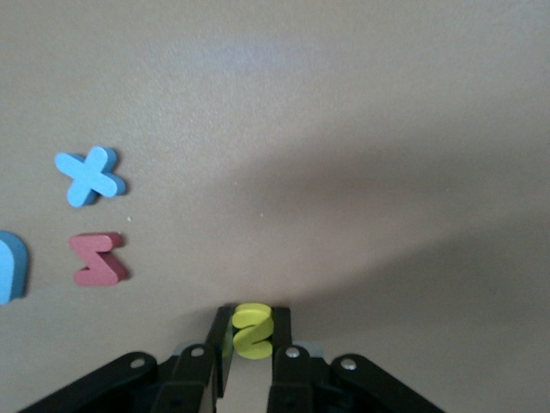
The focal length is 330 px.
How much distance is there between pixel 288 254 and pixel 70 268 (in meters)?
0.11

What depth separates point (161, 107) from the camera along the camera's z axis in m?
0.15

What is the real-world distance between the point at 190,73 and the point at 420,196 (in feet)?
0.37

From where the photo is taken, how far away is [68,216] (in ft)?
0.52

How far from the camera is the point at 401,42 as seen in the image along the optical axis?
136 mm

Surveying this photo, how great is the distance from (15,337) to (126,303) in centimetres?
6.6

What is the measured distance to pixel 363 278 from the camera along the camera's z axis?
15.3 centimetres

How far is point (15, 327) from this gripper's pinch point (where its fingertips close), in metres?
0.12

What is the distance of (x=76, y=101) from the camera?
0.491 ft

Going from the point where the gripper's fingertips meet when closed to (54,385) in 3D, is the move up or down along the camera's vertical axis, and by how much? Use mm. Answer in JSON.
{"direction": "down", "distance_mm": 34}

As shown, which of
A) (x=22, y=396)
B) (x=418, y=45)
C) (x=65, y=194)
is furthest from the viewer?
(x=22, y=396)

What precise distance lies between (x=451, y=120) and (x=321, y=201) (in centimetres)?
6.4

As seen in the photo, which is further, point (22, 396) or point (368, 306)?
point (22, 396)

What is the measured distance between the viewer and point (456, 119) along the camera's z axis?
0.14 metres

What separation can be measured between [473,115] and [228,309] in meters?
0.14

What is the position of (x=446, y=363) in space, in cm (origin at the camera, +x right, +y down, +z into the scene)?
(8.0, 7.4, 15.6)

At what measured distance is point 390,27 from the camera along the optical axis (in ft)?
0.44

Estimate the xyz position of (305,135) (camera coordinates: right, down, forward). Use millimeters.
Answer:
(12, -31, 145)

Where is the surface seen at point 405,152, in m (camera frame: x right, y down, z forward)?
(0.055, -0.024, 0.143)

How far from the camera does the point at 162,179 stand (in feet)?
0.50

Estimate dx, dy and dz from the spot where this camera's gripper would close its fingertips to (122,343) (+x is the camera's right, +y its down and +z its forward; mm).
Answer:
(-68, 9, 4)

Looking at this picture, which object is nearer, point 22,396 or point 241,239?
point 241,239

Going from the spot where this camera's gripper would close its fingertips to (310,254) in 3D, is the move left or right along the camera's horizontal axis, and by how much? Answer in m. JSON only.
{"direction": "right", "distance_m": 0.026}

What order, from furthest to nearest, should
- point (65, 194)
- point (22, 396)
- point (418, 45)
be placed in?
1. point (22, 396)
2. point (65, 194)
3. point (418, 45)

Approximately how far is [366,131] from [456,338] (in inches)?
4.14

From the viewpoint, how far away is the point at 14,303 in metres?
0.17

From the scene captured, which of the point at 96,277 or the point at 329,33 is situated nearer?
the point at 329,33
